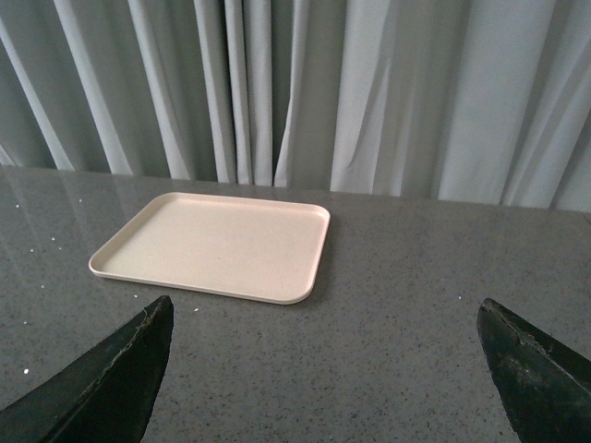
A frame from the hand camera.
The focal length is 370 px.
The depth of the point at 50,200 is 66.8 centimetres.
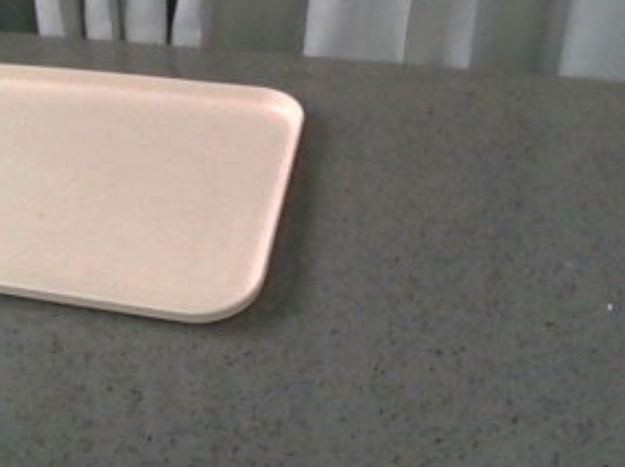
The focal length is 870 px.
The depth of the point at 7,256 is 46.8 centimetres.
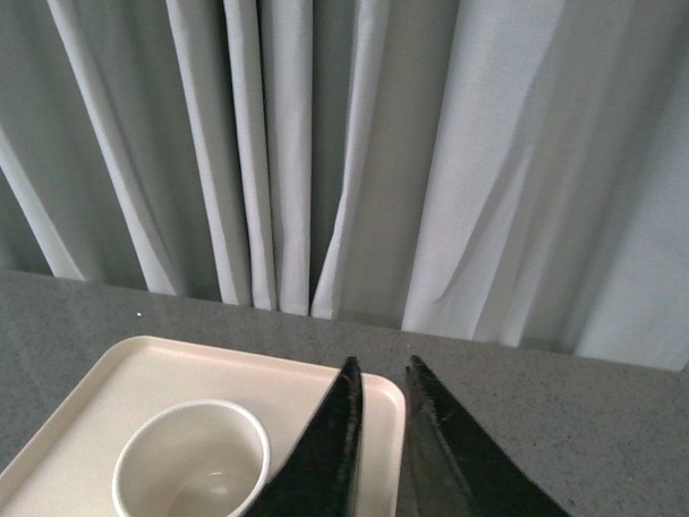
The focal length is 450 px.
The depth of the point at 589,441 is 39.3 centimetres.
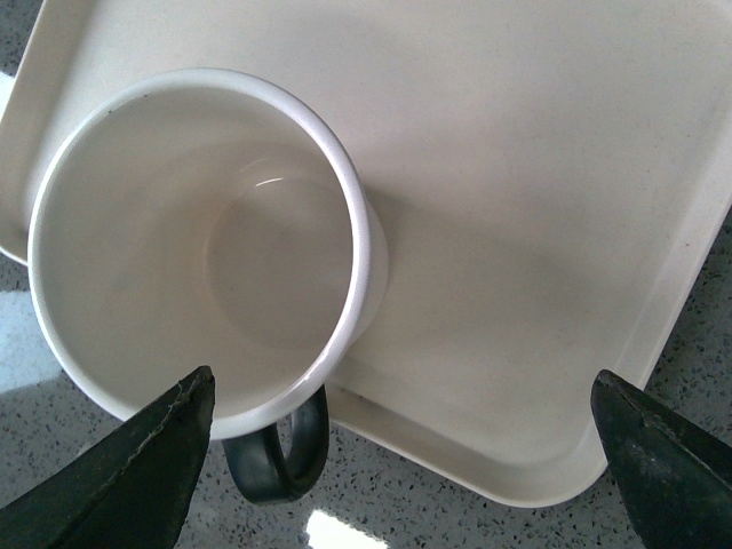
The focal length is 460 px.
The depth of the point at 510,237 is 18.6 centimetres.
